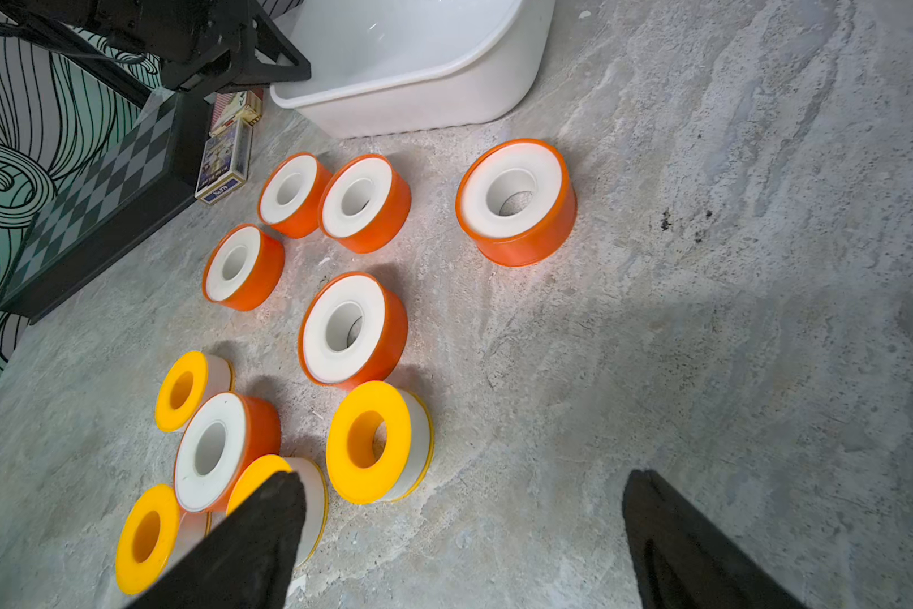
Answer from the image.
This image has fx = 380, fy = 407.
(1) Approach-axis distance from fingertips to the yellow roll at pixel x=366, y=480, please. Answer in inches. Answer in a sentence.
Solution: Counting only the direction the gripper points, the yellow roll at pixel x=366, y=480 is ahead of the jaw tips by 2.6 in.
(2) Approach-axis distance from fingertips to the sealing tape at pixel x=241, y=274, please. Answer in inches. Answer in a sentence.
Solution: Counting only the direction the gripper points, the sealing tape at pixel x=241, y=274 is ahead of the jaw tips by 8.4 in.
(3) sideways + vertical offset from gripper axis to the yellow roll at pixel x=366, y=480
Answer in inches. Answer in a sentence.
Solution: The alignment correction needed for the yellow roll at pixel x=366, y=480 in gripper coordinates is 1.8 in to the left and 3.4 in down.
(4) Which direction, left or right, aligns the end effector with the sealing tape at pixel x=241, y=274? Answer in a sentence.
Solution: With the gripper as reference, the sealing tape at pixel x=241, y=274 sits to the left.
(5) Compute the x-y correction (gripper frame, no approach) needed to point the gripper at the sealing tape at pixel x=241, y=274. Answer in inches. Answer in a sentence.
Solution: Aligning the claw with the sealing tape at pixel x=241, y=274 in gripper coordinates takes 6.9 in to the left and 2.0 in down.
